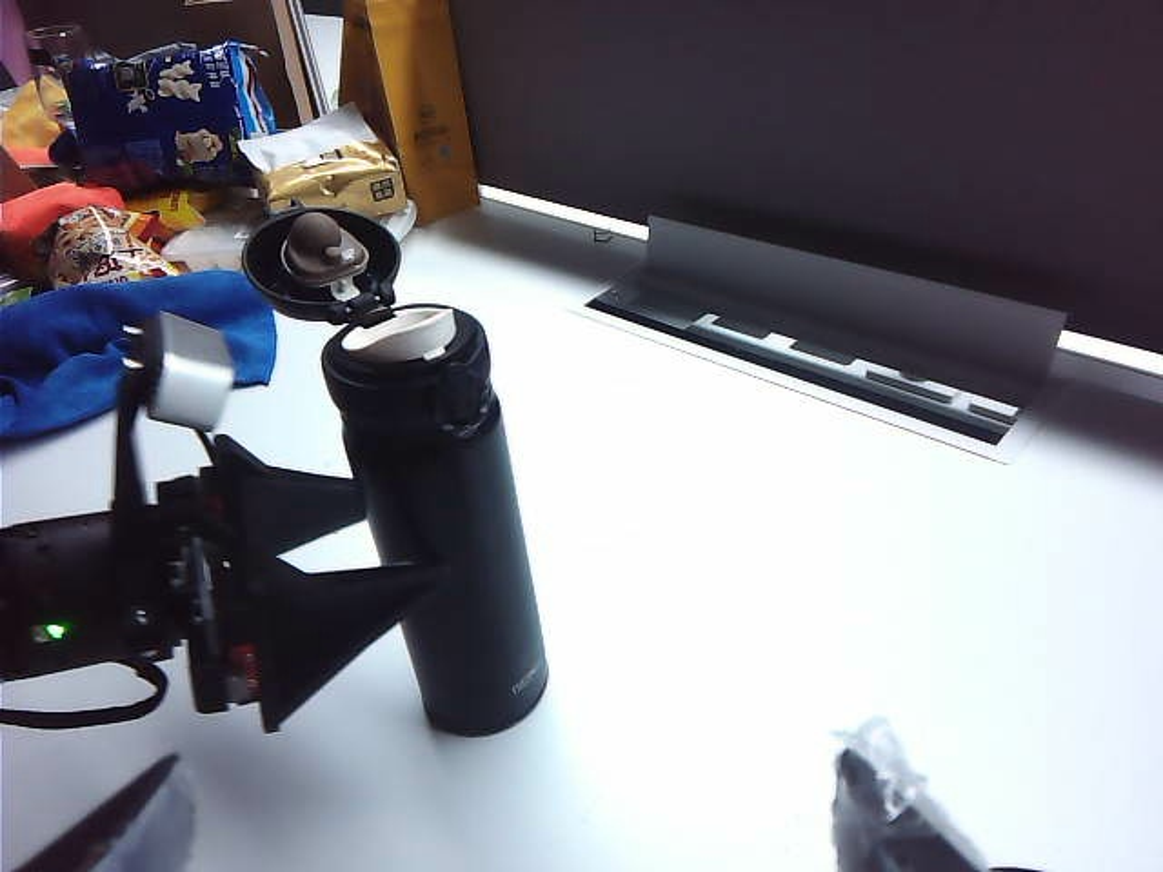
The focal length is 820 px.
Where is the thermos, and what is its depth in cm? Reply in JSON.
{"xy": [464, 545], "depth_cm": 33.2}
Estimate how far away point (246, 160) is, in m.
0.882
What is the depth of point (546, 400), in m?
0.634
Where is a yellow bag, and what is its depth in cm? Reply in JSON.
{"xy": [409, 109], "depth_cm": 89.7}
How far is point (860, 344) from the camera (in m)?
0.656
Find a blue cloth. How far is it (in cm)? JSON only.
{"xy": [109, 355], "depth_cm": 71.7}
